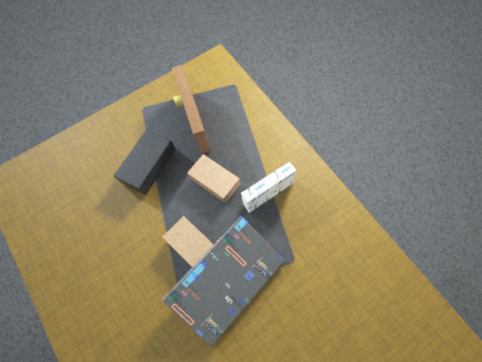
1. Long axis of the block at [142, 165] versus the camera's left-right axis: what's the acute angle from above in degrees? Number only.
63
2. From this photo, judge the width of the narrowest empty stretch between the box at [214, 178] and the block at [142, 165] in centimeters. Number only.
5.9
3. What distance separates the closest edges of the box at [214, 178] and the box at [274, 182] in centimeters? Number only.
2.9
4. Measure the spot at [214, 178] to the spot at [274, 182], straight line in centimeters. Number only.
11.8
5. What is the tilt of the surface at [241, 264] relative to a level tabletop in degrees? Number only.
23
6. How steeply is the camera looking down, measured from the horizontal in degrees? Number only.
69
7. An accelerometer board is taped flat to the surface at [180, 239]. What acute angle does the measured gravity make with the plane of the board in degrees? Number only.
90
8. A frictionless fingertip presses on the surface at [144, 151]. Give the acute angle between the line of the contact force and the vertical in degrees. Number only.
0
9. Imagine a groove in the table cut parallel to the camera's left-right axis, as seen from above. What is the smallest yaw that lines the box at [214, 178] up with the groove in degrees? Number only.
37
